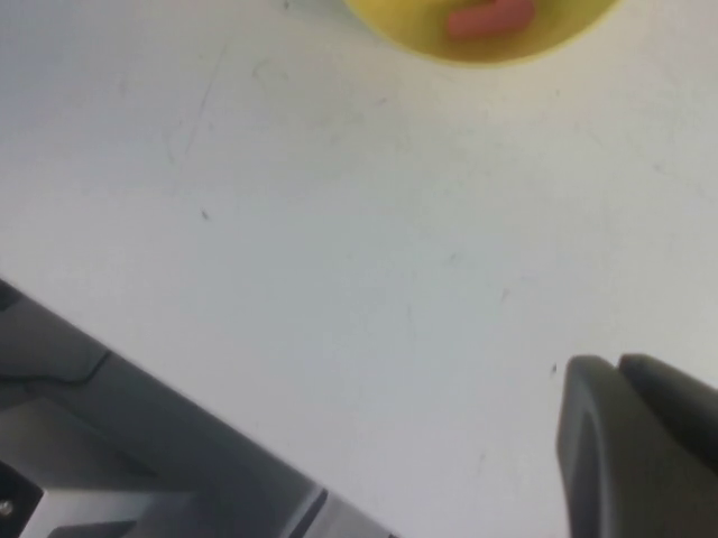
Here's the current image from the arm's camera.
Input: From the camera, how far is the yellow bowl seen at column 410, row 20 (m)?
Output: around 0.266 meters
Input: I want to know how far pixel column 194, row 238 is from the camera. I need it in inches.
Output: around 11.6 inches
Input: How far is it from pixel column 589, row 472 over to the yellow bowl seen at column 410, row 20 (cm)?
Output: around 20.9 centimeters
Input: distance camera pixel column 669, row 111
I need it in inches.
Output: around 10.6 inches
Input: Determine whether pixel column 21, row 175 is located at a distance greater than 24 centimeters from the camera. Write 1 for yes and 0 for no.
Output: 1
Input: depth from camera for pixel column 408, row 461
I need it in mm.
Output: around 292 millimeters
